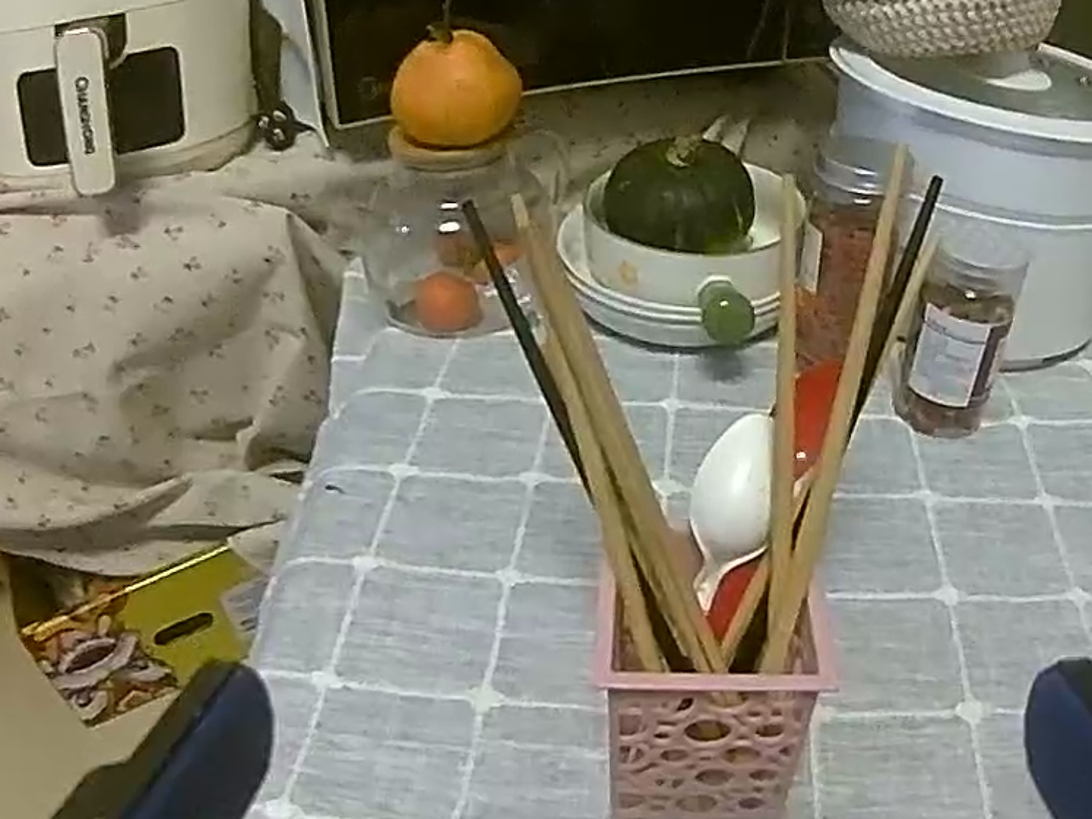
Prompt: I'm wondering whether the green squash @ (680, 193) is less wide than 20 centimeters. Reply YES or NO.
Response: YES.

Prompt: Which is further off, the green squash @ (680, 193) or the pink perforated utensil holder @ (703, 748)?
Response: The green squash is further.

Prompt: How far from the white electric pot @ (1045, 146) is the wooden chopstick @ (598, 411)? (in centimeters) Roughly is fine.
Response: Somewhere around 33 centimeters.

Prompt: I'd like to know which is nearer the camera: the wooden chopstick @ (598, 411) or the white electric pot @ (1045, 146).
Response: The closer one is the wooden chopstick.

